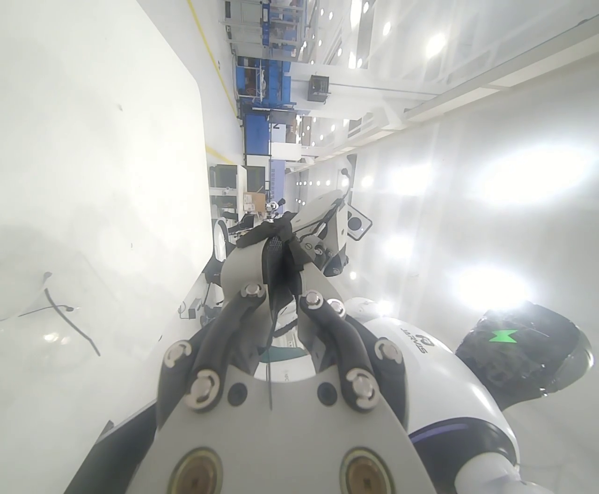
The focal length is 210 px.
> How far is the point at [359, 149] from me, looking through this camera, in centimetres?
Its depth is about 615.1 centimetres.
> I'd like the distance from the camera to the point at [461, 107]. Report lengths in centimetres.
365.5 centimetres or so.
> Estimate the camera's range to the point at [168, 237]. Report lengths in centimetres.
Looks like 46.7 centimetres.
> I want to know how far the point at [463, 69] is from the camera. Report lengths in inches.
The point at [463, 69] sits about 134.5 inches away.
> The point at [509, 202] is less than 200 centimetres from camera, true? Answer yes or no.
no
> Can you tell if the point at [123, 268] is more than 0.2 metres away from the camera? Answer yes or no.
yes
